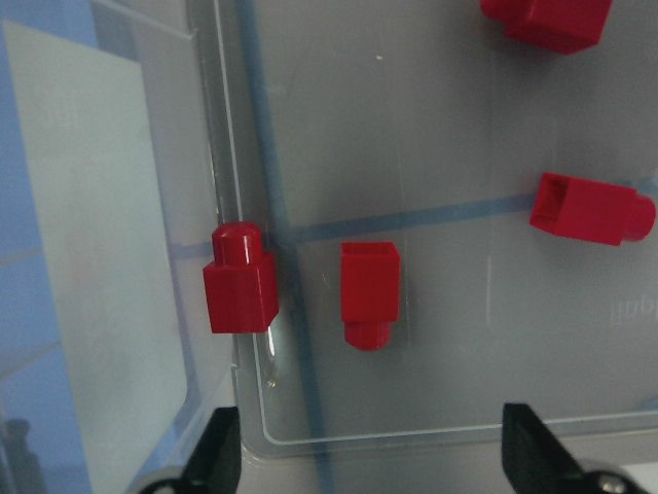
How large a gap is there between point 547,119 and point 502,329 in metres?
0.128

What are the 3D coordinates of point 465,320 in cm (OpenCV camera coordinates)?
(8.2, 4.6, 29.6)

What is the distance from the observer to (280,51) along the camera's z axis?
259 millimetres

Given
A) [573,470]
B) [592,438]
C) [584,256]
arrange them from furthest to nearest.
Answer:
[592,438] > [584,256] > [573,470]

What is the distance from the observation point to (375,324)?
0.255 meters

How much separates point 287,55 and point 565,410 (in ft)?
0.920

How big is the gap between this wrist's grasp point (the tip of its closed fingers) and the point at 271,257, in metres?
0.132

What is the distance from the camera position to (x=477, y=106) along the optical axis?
0.875 feet

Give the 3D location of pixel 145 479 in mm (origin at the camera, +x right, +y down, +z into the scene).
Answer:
(-85, 106, 215)

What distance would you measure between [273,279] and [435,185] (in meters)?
0.108

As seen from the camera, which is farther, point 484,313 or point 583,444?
point 583,444

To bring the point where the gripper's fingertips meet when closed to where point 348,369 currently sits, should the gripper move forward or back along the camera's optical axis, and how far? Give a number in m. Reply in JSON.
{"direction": "forward", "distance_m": 0.141}

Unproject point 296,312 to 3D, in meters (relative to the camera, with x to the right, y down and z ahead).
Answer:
(-0.023, 0.041, 0.293)

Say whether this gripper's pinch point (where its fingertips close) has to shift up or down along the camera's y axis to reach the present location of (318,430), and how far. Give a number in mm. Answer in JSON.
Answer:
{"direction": "down", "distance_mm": 62}

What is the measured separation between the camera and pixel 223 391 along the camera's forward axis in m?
0.294

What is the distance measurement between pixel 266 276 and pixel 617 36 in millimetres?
233

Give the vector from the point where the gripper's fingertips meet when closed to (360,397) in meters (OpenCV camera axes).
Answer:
(0.005, 0.039, 0.146)

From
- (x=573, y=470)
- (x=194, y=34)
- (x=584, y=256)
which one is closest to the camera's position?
(x=573, y=470)

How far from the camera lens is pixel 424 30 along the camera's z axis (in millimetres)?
258

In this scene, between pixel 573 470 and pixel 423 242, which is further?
pixel 423 242

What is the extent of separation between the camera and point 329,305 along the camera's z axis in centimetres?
29.2

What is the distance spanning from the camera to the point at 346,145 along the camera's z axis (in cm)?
27.0

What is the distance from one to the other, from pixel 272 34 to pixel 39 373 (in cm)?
19.6

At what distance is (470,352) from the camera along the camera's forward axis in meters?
0.300

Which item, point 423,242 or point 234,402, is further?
point 234,402

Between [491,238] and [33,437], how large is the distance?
0.242m

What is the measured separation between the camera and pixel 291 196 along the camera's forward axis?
10.89 inches
